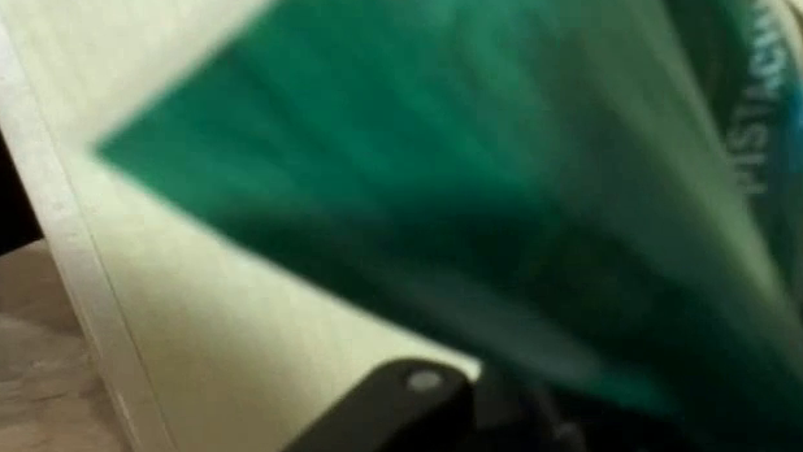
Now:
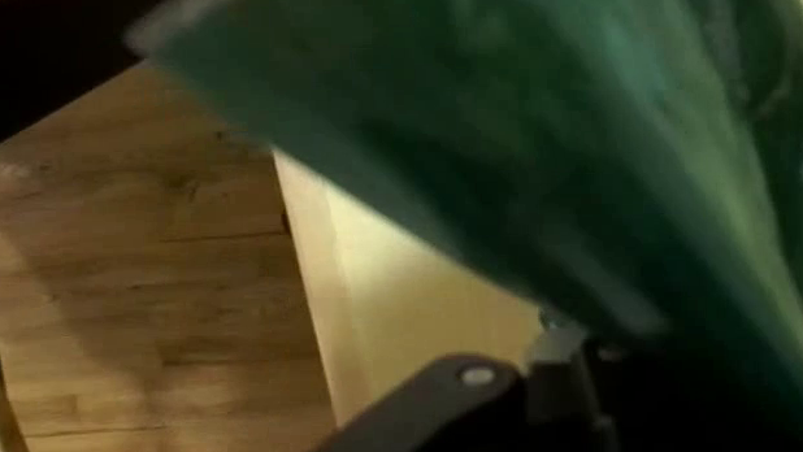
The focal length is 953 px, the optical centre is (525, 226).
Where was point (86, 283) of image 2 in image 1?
out of view
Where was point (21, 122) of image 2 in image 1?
out of view
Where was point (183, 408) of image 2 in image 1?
out of view
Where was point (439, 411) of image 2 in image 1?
on the gripper
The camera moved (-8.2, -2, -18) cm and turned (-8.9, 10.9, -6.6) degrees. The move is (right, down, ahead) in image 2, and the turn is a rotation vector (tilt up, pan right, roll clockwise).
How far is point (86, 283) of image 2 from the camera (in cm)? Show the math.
Same point in image 1: out of view, so can't triangulate
Depth by eye ≈ 138.1 cm
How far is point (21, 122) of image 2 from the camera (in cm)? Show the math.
Same point in image 1: out of view, so can't triangulate
Depth by eye ≈ 60.1 cm
